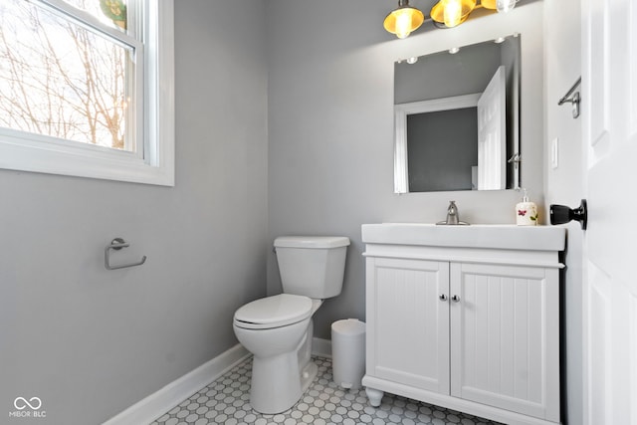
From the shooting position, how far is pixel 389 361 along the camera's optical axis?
140cm

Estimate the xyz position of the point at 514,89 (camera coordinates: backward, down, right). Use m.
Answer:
(-1.51, -0.61, 0.96)

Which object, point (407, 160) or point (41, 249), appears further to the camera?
point (407, 160)

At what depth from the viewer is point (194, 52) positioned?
1.61 metres

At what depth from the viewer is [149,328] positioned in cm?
138

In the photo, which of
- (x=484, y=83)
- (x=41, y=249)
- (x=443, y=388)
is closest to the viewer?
(x=41, y=249)

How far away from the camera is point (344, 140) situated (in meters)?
1.91

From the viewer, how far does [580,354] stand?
960mm

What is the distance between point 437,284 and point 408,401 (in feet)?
2.09

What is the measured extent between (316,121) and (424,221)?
0.93 m

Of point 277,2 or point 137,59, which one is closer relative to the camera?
point 137,59

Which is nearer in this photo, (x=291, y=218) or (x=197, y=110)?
(x=197, y=110)

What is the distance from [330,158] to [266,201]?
0.55 m

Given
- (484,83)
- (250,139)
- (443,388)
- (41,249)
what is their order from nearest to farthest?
(41,249)
(443,388)
(484,83)
(250,139)

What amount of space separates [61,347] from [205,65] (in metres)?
1.43

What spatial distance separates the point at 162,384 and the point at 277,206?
1181 millimetres

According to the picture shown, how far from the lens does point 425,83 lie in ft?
5.62

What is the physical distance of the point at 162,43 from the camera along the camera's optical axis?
1.43 metres

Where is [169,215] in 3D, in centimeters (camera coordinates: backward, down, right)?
(-147, 1, -71)

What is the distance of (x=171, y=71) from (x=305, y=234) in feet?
3.81

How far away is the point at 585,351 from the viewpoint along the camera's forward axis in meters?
0.60

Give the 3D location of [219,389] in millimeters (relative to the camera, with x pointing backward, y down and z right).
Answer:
(-1586, 912, -510)

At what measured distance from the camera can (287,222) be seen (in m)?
2.10
